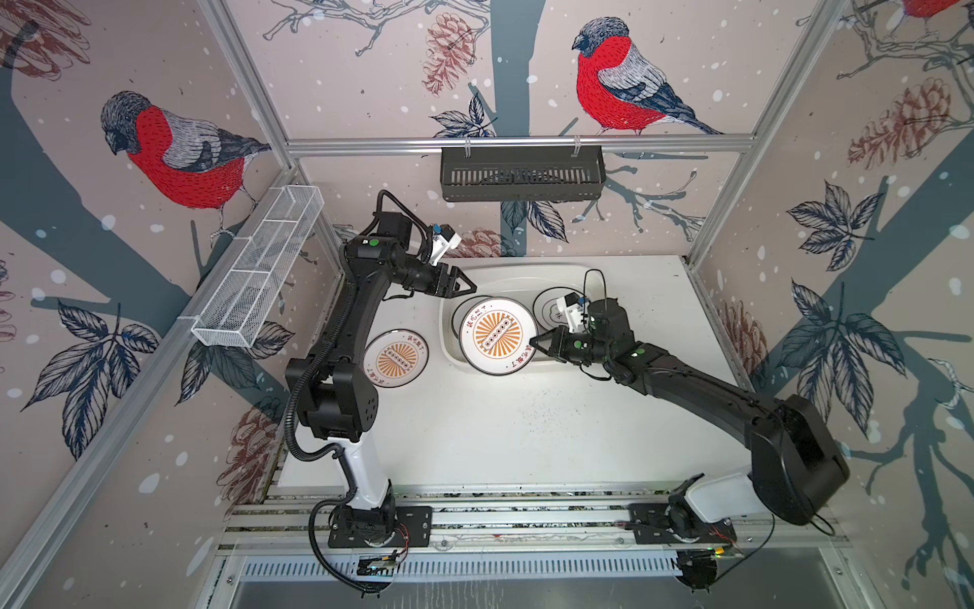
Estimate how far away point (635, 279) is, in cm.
120.6
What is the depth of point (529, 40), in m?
0.80
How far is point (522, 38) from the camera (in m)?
0.80
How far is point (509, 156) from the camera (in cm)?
94.8
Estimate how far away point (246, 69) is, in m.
0.79
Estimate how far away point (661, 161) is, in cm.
101.9
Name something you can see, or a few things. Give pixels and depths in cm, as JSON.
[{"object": "horizontal aluminium rail", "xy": [222, 141], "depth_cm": 77.1}, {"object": "black hanging wire basket", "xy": [488, 173], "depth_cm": 108.0}]
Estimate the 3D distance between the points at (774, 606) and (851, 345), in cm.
49.9
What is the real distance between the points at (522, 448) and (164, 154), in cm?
90.1
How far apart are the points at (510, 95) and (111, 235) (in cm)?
79.7
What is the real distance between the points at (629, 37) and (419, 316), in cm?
86.5
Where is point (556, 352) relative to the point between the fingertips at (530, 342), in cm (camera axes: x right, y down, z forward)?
4.2, 0.7, -10.4
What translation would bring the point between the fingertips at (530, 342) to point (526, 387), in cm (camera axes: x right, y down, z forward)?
0.0, 13.4, 12.5
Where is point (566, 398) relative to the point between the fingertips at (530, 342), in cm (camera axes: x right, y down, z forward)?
10.0, 15.6, 10.4
